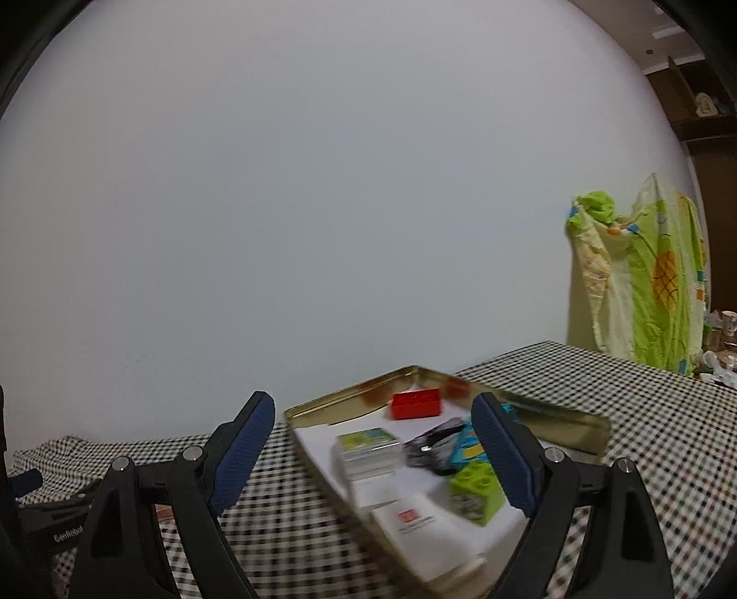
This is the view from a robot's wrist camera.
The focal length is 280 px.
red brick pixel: [416, 403]
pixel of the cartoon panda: No cartoon panda in this image
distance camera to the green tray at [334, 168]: Green tray not found
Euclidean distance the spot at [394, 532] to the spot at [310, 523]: 9 cm
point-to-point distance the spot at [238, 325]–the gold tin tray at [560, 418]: 39 cm
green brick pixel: [477, 491]
